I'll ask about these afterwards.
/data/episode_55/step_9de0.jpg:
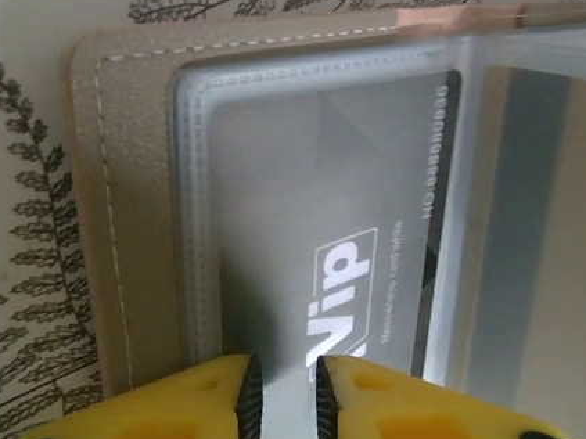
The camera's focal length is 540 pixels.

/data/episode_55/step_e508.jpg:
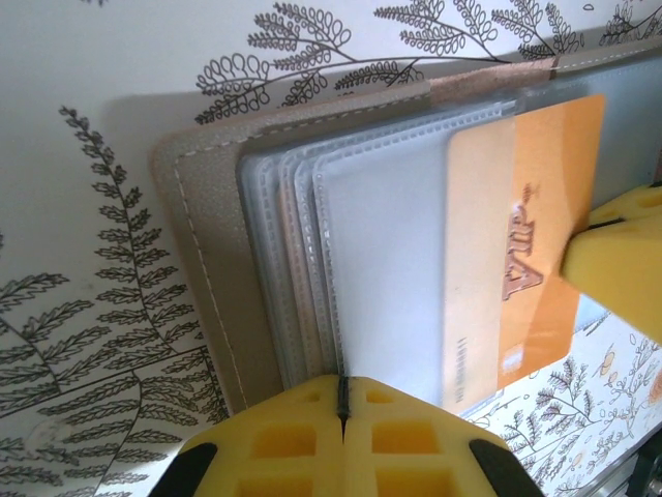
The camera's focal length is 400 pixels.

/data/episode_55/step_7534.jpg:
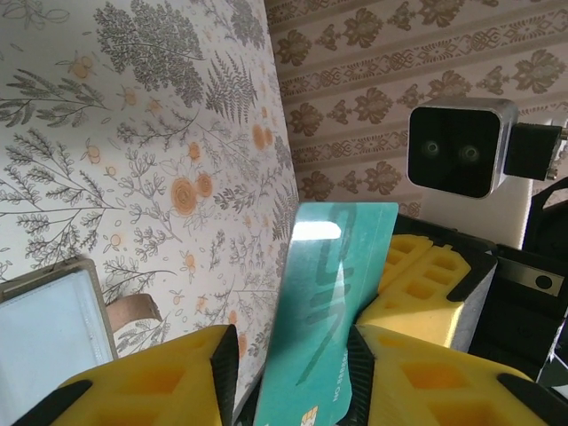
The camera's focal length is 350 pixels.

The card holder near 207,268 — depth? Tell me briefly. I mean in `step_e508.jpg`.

Roughly 7.9 centimeters.

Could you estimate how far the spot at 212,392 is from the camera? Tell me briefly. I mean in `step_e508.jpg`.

8.9 centimeters from the camera.

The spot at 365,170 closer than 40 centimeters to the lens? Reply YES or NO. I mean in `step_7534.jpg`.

NO

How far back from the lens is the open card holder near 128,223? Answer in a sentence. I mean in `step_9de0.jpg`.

It's about 7.4 centimeters away.

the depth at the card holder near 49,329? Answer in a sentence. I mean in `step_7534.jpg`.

Its depth is about 20.7 centimeters.

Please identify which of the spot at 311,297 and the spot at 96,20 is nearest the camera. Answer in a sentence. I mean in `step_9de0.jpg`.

The closer one is the spot at 96,20.

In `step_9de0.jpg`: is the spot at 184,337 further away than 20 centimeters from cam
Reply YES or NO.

NO

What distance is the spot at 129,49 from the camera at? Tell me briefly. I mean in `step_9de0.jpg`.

Roughly 6.7 centimeters.

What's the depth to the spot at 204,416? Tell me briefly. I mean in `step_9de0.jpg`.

About 7.0 centimeters from the camera.

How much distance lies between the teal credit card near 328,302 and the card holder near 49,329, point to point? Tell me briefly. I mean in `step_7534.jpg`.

Looks like 19.5 centimeters.

